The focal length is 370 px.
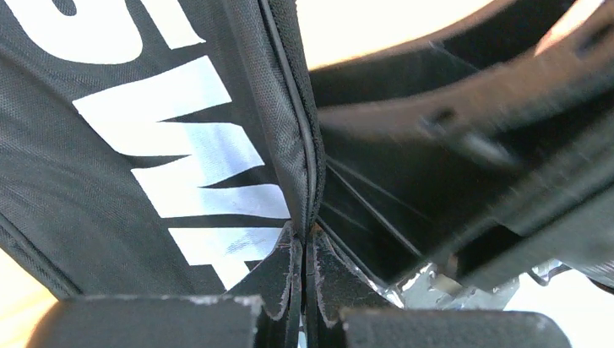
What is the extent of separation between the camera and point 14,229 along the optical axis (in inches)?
5.53

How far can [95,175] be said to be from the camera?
15.4 cm

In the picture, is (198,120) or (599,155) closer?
(599,155)

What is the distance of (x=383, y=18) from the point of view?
256 mm

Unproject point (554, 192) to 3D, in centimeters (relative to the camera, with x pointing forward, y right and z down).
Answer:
(8.0, 5.5, 0.4)

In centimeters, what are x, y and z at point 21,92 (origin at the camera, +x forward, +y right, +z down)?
(13.9, -10.9, -3.1)

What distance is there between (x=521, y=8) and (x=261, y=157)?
11.4 centimetres

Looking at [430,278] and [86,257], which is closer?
[86,257]

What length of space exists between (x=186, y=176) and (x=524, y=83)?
13.9cm

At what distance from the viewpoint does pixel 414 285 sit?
0.964 feet

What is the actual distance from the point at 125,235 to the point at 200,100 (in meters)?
0.069

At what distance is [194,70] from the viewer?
15.8cm

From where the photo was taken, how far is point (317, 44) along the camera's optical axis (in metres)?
0.225

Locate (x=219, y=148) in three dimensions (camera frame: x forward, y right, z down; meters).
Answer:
(0.170, -0.041, -0.012)

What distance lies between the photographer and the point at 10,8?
0.137 meters

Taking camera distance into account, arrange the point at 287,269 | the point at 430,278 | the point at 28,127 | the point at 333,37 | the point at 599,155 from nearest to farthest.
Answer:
the point at 599,155
the point at 287,269
the point at 28,127
the point at 333,37
the point at 430,278

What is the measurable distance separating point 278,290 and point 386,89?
0.089 meters

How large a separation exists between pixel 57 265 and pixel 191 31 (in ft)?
0.368

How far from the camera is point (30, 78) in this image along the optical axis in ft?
0.460

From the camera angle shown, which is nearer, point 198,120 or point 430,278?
point 198,120

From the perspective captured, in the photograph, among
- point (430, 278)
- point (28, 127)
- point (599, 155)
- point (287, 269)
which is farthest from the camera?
point (430, 278)

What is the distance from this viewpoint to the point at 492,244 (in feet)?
0.342

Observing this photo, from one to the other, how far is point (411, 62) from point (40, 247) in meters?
0.162
